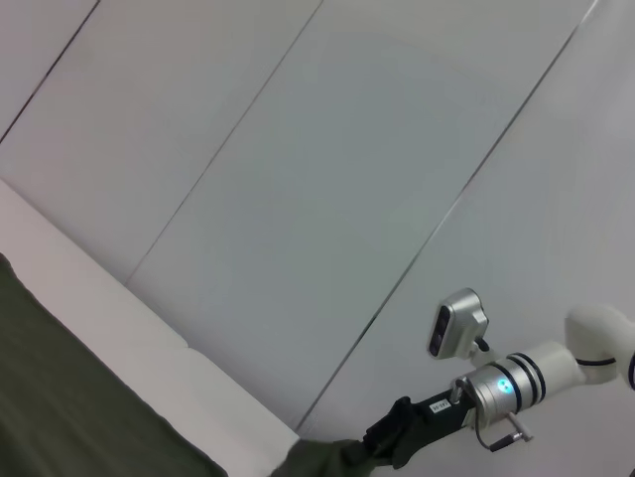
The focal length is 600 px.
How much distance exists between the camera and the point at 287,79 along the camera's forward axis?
1.02 meters

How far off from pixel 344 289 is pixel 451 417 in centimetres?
34.5

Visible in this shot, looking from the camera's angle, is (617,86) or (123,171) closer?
(617,86)

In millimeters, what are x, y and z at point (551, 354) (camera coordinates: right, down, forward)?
(249, 116, 632)

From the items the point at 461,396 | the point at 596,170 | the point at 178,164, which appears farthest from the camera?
the point at 178,164

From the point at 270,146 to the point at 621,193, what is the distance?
1.734 ft

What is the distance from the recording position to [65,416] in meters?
0.49

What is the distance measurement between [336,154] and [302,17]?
25.4 cm

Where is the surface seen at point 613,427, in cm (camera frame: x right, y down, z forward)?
(39.0, 23.9, 78.7)

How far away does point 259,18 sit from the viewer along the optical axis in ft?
3.44

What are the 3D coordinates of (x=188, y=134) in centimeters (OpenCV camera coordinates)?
(-21.2, -18.6, 104.7)

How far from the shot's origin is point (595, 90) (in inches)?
34.53

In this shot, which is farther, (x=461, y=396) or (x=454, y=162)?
(x=454, y=162)

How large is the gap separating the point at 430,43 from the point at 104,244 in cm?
63.7

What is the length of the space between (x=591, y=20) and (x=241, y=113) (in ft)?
1.82

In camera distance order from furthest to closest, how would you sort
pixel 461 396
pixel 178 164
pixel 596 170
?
pixel 178 164
pixel 596 170
pixel 461 396

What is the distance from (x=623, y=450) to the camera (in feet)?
2.56

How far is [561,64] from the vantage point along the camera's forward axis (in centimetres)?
89.7

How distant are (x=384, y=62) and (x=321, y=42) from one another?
0.12 m

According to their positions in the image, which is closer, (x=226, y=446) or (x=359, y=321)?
(x=226, y=446)

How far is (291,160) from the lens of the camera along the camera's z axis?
3.242ft

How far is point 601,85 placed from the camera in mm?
876

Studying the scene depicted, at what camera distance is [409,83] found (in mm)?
957
